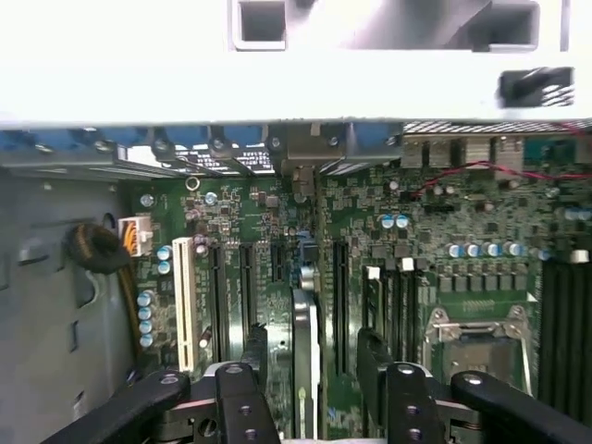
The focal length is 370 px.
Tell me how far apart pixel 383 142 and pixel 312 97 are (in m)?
0.051

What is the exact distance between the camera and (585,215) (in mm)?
244

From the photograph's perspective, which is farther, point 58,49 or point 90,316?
point 58,49

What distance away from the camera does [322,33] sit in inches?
9.80

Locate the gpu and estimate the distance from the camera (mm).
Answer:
(305,343), 173 mm

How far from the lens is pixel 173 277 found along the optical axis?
0.237 m

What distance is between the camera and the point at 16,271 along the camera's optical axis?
5.74 inches

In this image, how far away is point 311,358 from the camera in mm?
173

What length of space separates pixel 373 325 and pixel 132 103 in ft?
0.680

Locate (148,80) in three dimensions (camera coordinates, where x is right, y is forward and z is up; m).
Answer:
(-0.035, 0.087, 0.035)

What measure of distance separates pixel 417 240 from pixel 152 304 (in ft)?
0.596

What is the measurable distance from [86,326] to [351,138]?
17.1 cm

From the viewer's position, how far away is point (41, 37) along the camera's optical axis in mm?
251

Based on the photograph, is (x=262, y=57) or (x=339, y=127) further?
(x=339, y=127)

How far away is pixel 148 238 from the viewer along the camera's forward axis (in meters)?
0.231

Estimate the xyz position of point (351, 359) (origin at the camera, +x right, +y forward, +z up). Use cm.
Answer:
(3.9, 24.9, -9.1)

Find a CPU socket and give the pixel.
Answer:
(476, 338)

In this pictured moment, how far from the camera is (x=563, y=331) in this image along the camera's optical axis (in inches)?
9.91

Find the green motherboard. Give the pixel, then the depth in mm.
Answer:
(241, 213), 240 mm

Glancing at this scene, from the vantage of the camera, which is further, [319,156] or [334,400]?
[334,400]
